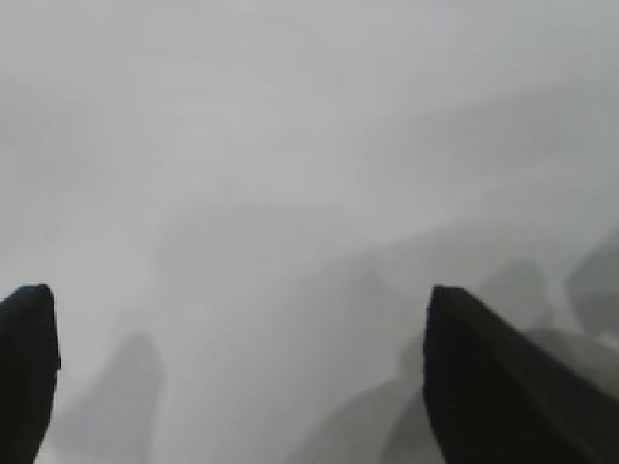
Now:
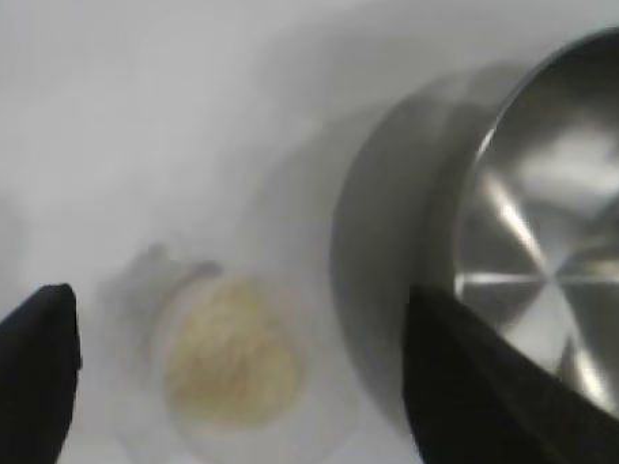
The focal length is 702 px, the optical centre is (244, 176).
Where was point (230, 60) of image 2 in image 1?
[197, 363]
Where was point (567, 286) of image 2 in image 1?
out of view
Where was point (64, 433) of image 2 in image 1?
on the gripper
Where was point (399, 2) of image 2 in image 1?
[382, 293]
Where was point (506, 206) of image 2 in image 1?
out of view
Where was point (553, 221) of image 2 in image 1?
out of view
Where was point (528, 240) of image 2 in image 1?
out of view
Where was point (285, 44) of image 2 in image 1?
[260, 342]
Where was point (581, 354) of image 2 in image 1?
out of view
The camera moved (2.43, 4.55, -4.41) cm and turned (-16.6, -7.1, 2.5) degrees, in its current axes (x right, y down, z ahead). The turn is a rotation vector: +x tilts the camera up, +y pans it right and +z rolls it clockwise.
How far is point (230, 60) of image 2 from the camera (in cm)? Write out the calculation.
In image 1: (197, 363)
Lens distortion: small
With the camera's turn undone = (197, 363) rotated by (16.6, 7.1, -2.5) degrees = (288, 155)
Shift in y = 155 - 60 = 95 px
Pixels from centre = 155 - 176 = -21 px
Depth = (focal length × move down - pixels from centre × move ahead) / shift = (702 × 4.55 - (-21) × (-4.41)) / 95 = (3194.1 - 92.61) / 95 = 3101.49 / 95 = 32.6 cm
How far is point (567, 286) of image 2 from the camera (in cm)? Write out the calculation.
In image 1: out of view, so can't triangulate
Depth by eye ≈ 34.9 cm
